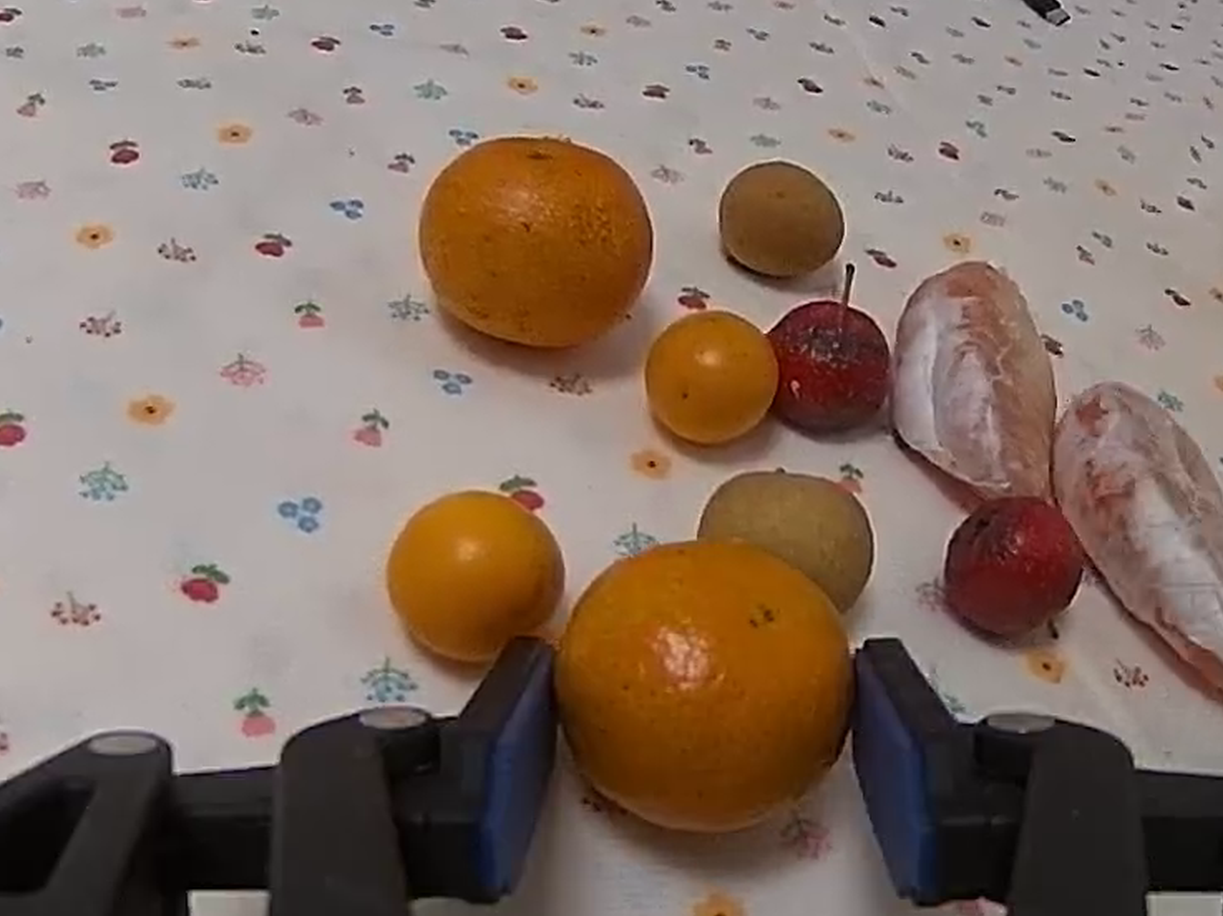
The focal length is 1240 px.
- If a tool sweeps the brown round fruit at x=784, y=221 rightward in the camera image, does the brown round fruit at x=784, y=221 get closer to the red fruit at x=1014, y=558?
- Yes.
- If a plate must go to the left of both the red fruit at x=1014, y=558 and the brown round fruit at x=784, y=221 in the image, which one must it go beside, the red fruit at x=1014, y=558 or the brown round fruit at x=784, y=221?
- The brown round fruit.
